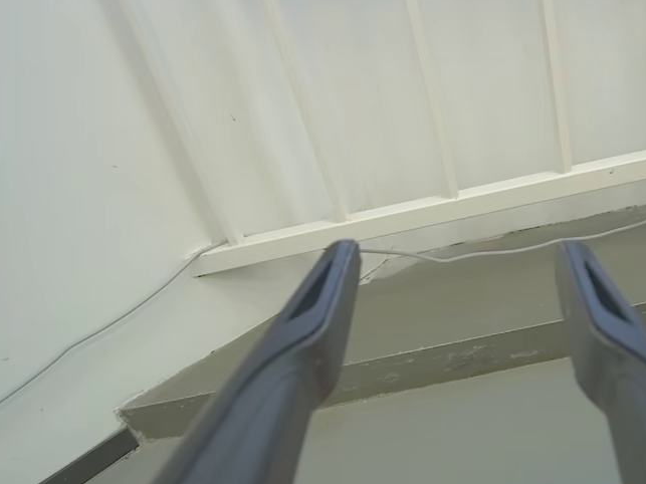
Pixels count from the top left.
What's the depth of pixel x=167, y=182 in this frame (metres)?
0.873 metres.
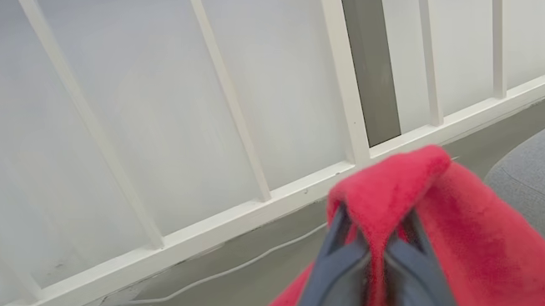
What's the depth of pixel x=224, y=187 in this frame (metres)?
1.025 metres.
